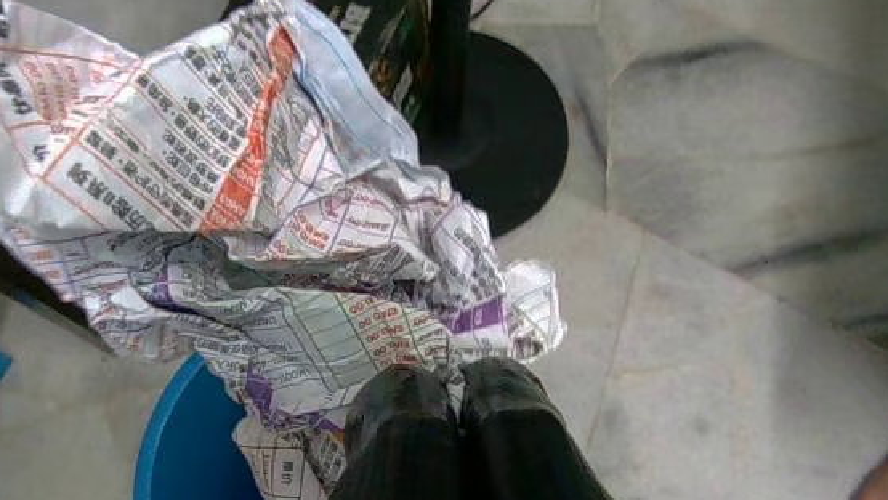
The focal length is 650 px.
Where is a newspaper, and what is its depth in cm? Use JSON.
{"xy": [223, 191], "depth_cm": 9.8}
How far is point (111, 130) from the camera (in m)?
0.090
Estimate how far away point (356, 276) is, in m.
0.112
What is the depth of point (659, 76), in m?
0.794
